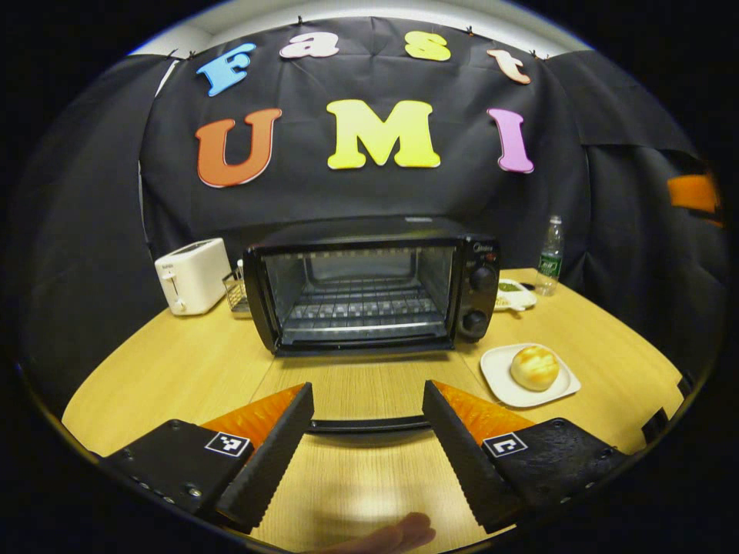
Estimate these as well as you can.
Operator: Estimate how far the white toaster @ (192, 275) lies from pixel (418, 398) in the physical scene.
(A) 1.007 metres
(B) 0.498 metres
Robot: (B)
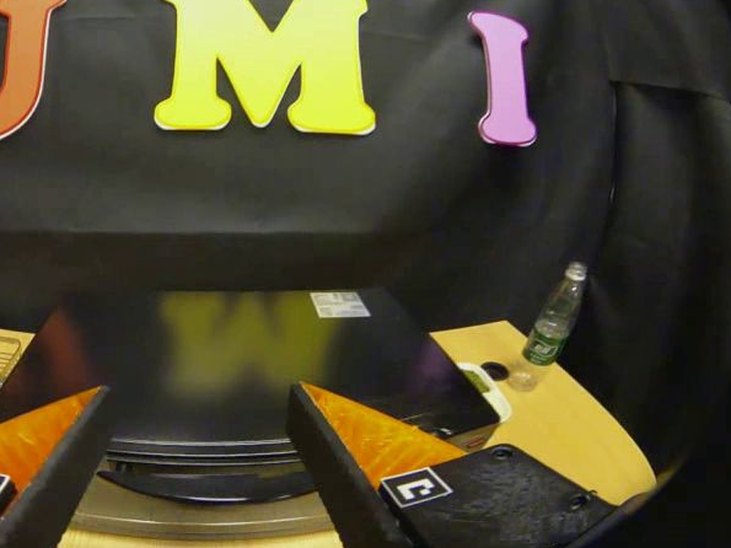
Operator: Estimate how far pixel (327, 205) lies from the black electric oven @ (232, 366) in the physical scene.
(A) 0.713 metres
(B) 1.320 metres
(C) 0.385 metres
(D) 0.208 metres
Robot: (C)
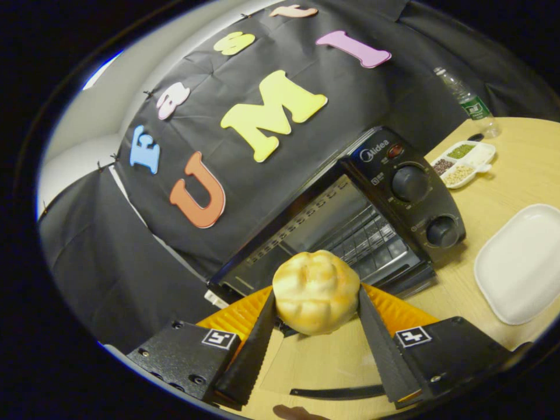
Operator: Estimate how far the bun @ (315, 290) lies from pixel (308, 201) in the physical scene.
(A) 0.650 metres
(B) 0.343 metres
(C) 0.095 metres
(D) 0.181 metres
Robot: (C)
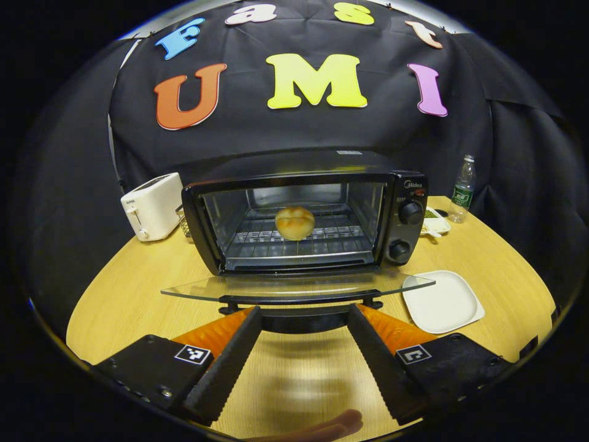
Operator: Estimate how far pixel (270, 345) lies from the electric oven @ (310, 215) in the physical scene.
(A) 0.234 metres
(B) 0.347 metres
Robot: (A)
